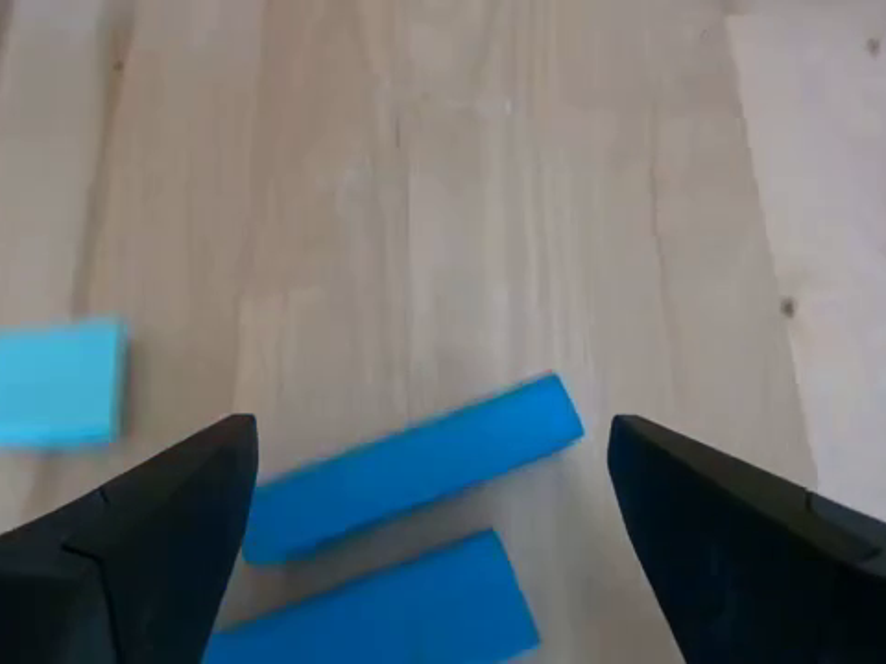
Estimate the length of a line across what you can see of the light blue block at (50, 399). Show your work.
Physical span ≈ 3.0 cm
Edge pixels: (50, 327), (50, 449)
Span in pixels = 449 - 327 = 122 px
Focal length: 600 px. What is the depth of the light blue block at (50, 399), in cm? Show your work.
Depth = focal length × physical span / span in pixels = 600 × 3.0 / 122 = 14.8 cm
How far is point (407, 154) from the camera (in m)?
0.17
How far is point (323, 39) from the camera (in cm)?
19.0
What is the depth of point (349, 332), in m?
0.16
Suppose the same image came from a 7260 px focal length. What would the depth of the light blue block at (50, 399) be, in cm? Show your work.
Depth = focal length × physical span / span in pixels = 7260 × 3.0 / 122 = 178.5 cm
